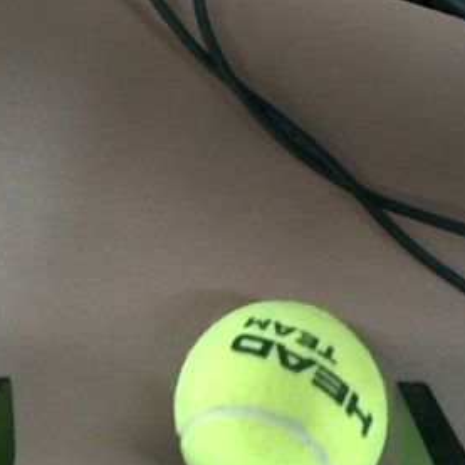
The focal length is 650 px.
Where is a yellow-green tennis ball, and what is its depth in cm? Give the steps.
Location: (282, 410)
Edges: (184, 461), (376, 365)
Apparent size = √((376 - 184)² + (461 - 365)²) = 215 px
Real size ≈ 6.5 cm
Distance = focal length · real size / apparent size = 650 · 6.5 / 215 = 19.7 cm
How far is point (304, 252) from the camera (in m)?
0.248
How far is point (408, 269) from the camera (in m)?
0.251
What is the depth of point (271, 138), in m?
0.254
